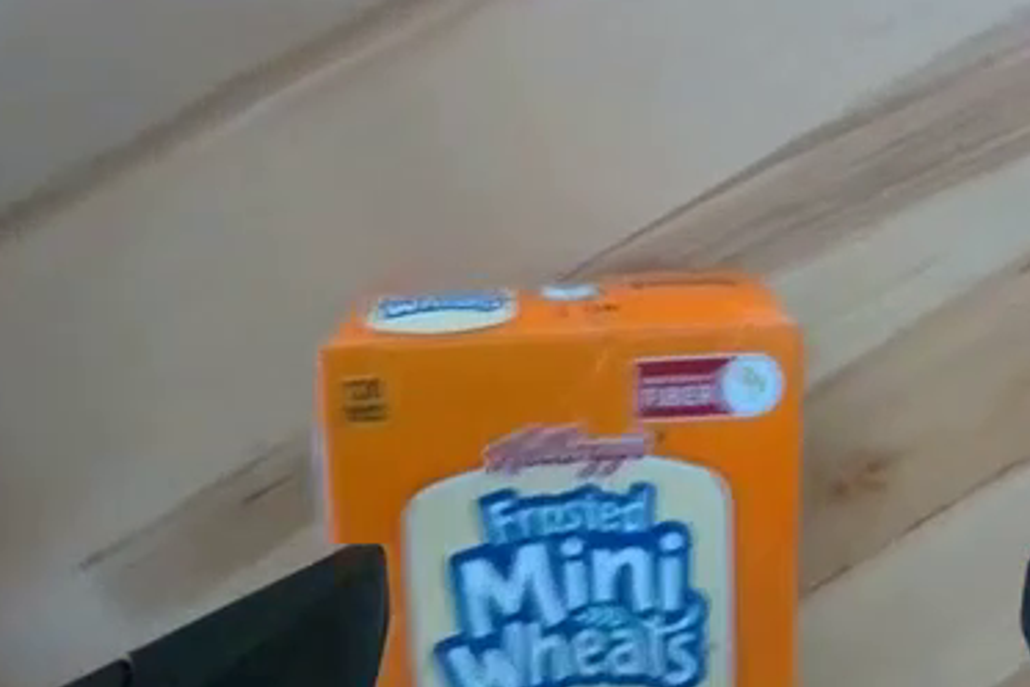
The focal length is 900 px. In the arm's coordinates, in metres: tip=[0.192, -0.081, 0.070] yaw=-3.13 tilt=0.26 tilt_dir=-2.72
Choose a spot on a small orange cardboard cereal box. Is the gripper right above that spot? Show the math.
Small orange cardboard cereal box: at (561, 420)
Going straight down, the gripper lands at: (653, 514)
Error right in the picture ≈ -0.013 m
Error up in the picture ≈ 0.015 m
Picture right, in the arm's axes = (cos(yaw), sin(yaw)) = (cos(-3.13), sin(-3.13)) = (-1.000, -0.012)
Picture up, in the arm's axes = (-sin(yaw), cos(yaw)) = (0.012, -1.000)
Move = error right * picture right + error up * picture up = -0.013 * (-1.000, -0.012) + 0.015 * (0.012, -1.000) = (0.013, -0.015) m
Goal = tip + move = (0.192, -0.081) + (0.013, -0.015) = (0.205, -0.096) m
Distance to move = sqrt(0.013^2 + (-0.015)^2) = 0.01985 m
Lined up (within 0.02 m)? 0.01985 < 0.02, so yes
